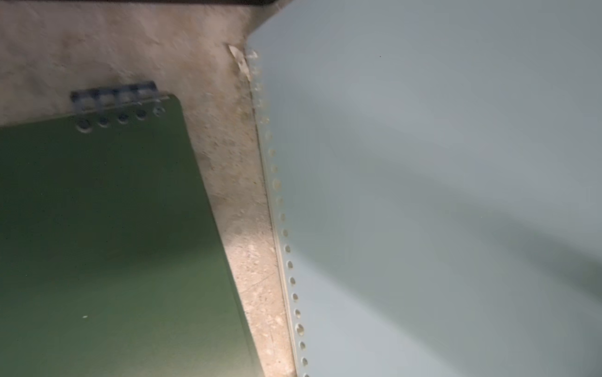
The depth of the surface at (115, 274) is 16.5 cm.
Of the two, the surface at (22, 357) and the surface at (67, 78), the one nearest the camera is the surface at (22, 357).
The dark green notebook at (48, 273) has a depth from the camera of 15.4 cm.
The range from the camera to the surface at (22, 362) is 14.4 cm.
